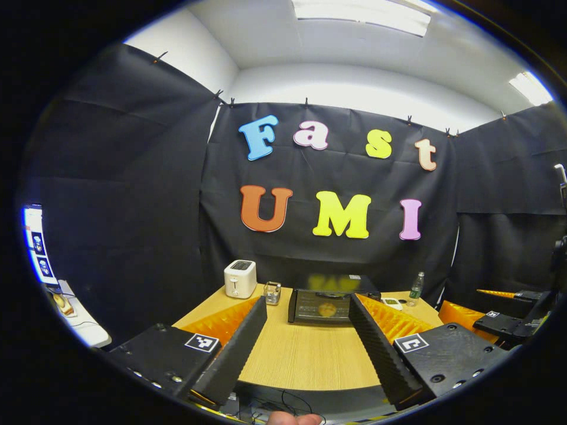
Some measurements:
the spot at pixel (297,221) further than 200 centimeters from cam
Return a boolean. false
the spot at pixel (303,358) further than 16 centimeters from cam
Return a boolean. true
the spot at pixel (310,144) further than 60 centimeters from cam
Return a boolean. true
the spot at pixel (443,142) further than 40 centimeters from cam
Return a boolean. true
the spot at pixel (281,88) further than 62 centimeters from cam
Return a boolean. true
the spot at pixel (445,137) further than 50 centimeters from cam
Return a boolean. true
